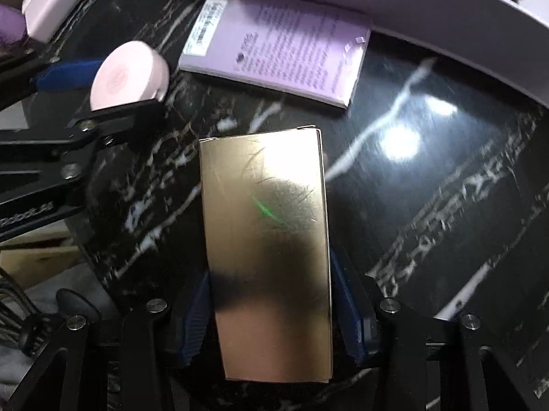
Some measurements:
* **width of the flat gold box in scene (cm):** 4.4
